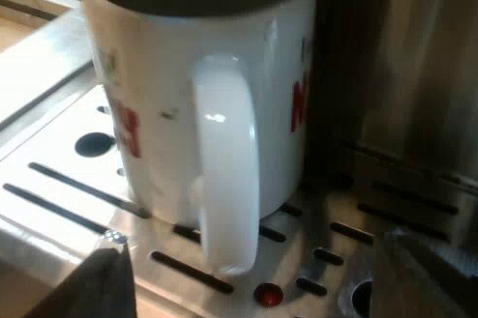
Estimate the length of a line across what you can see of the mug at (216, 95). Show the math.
Physical span ≈ 7.4 cm
Edges: (113, 119), (309, 75)
Span in the image = √((309 − 113)² + (119 − 75)²) = 201 px
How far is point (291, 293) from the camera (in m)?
0.218
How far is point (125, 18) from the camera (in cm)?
17.7
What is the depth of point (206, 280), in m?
0.222
